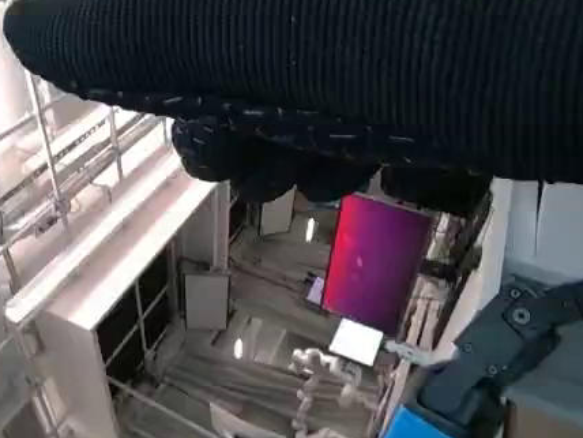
What distance separates the glove at pixel column 373, row 52 from the spot at pixel column 394, row 138? Around 12 millimeters, point to point.
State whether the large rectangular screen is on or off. On
Along the viewing direction, how far away is the glove at pixel column 373, row 52? Somewhere near 72 millimeters.
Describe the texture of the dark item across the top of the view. It has a ribbed, knitted texture with fine parallel ridges.
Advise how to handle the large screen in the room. Hold it by its edges and avoid pressing on the display.
